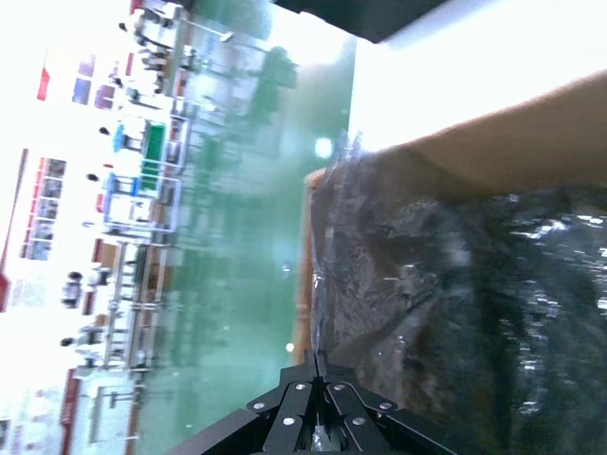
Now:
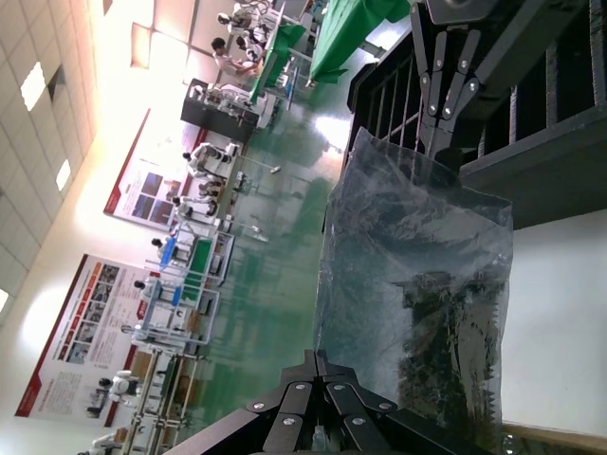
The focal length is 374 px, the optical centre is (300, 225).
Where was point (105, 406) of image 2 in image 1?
[80, 297]
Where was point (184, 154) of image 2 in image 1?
[120, 25]
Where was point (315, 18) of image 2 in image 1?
out of view
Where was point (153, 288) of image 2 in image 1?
[108, 180]
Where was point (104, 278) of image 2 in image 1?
[52, 173]
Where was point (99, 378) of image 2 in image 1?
[67, 272]
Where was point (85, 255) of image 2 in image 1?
[25, 150]
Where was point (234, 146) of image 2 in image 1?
[175, 6]
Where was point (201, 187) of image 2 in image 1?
[143, 61]
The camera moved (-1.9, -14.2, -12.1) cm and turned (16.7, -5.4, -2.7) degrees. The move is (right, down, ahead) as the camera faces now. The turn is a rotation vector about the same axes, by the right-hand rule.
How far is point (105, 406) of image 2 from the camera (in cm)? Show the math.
Match in image 1: (80, 297)
Lens distortion: small
With the camera's turn undone = (80, 297) rotated by (-16.7, 5.4, 2.7) degrees = (100, 402)
Parallax in x = 100 − 105 = -5 px, too small to triangulate
Depth by eye ≈ 615.6 cm
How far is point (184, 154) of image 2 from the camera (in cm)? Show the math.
Match in image 1: (120, 25)
Lens distortion: small
With the camera's turn undone = (120, 25) rotated by (-16.7, 5.4, 2.7) degrees = (183, 148)
Parallax in y = 148 − 154 = -6 px, too small to triangulate
Depth by eye ≈ 702.4 cm
